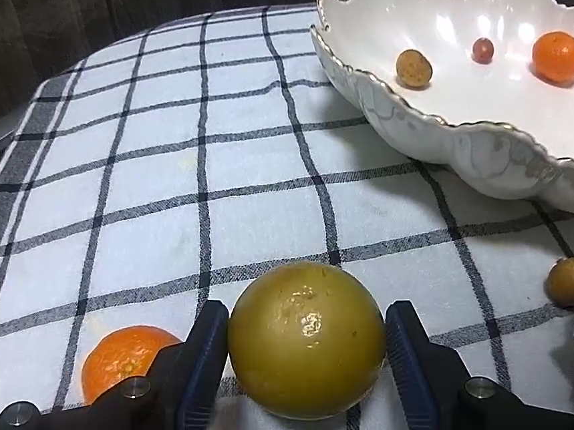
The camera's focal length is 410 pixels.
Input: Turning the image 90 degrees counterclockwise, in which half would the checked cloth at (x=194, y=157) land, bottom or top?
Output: bottom
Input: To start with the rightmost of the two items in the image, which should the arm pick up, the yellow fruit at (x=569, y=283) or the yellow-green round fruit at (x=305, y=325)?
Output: the yellow fruit
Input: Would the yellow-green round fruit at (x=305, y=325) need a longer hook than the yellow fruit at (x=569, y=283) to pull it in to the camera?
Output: no
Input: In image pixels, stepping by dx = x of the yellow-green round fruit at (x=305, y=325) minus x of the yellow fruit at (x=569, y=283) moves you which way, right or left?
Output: left
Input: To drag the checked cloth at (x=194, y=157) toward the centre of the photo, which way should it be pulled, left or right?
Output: right
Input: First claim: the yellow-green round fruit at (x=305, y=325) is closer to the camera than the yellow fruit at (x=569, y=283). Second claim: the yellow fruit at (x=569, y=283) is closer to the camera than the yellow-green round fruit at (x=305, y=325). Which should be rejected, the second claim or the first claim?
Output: the second claim
